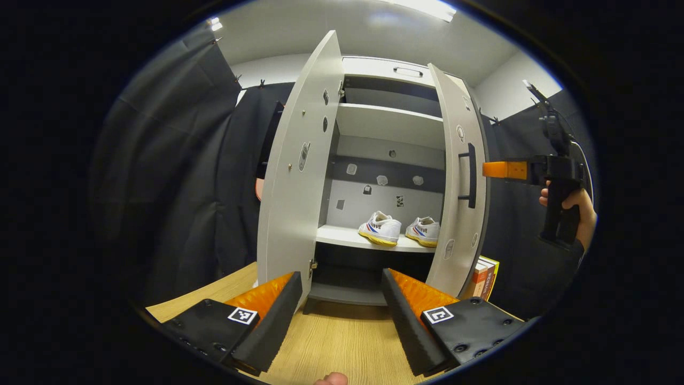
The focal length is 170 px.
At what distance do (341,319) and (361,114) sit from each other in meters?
0.833

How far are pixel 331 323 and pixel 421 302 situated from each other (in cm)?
56.2

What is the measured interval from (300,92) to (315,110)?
0.286 feet

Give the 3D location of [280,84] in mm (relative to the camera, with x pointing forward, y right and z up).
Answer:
(977, -456, 955)

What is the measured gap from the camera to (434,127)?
507 millimetres

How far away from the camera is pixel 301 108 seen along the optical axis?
0.228 meters

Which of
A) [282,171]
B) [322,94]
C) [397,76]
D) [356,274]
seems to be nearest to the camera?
[282,171]

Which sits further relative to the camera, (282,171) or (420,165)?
(420,165)

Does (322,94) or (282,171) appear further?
(322,94)

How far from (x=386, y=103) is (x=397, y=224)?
1.895 ft

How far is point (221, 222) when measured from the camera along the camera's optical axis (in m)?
0.862

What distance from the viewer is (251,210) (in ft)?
3.210

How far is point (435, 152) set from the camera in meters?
0.683

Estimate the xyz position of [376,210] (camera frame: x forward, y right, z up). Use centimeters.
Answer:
(71.7, 15.3, -7.0)

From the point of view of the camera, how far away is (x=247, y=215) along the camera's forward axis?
981mm

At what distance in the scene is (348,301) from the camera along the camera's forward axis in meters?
0.466

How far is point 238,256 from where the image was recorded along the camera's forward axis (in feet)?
3.072

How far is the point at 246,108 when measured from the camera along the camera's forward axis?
948 mm

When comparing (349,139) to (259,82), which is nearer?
(349,139)

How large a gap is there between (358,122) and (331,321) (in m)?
0.830

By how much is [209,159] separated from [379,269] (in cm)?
117.2

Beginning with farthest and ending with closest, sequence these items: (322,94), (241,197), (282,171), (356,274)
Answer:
(241,197)
(356,274)
(322,94)
(282,171)

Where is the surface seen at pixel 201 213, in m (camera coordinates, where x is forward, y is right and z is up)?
(0.744, -0.806, -0.115)
